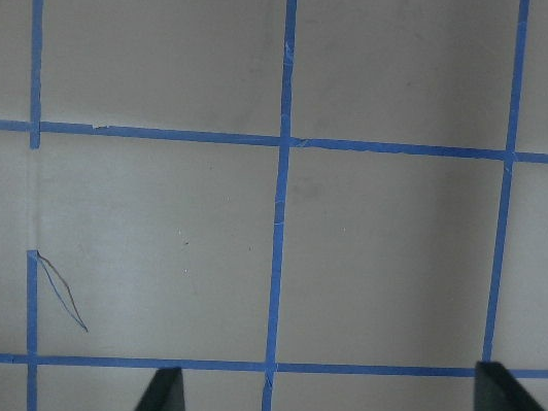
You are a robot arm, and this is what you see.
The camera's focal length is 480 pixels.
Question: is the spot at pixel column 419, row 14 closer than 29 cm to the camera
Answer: No.

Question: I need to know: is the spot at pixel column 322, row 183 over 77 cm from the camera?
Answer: No.

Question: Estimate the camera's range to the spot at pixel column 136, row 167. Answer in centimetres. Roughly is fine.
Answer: 48 cm.

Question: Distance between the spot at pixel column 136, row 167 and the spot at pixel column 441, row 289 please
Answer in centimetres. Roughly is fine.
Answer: 34 cm.

